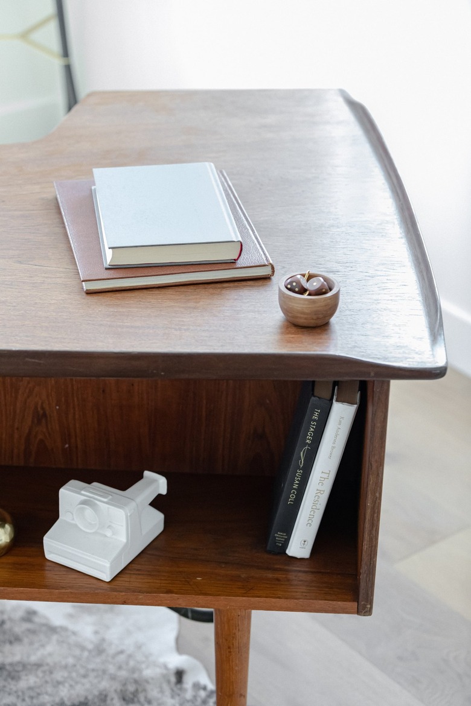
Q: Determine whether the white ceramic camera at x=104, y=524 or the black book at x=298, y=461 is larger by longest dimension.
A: The black book.
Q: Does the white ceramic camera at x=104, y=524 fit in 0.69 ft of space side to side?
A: Yes.
